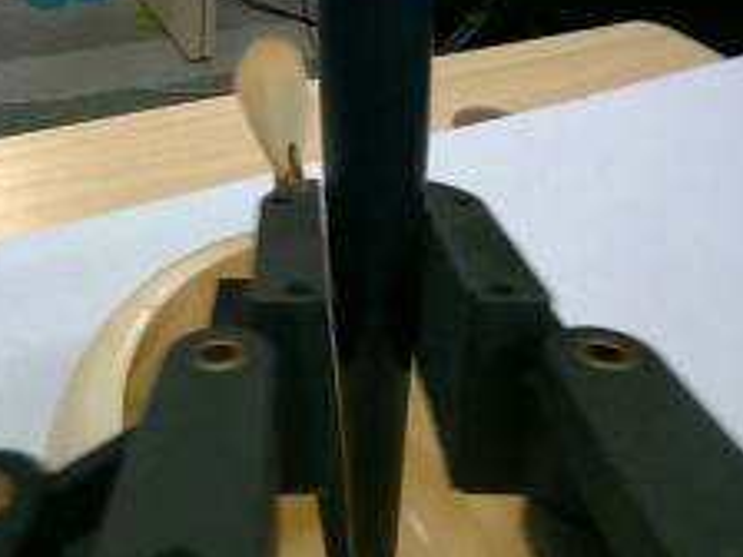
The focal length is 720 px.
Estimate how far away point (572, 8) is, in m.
1.266
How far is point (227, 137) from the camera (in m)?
0.386
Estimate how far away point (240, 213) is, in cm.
30.8
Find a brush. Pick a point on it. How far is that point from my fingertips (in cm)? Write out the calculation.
Where the fingertips would meet: at (369, 240), depth ≈ 11.4 cm
Brush: at (270, 77), depth ≈ 13.3 cm
Forward = object depth − fingertip depth = 13.3 − 11.4 = 1.9 cm
Right of the fingertips ≈ -1.7 cm
Down from the fingertips ≈ -2.9 cm
Total distance = √(forward² + right² + down²) = √(1.9² + (-1.7)² + (-2.9)²) = 3.9 cm
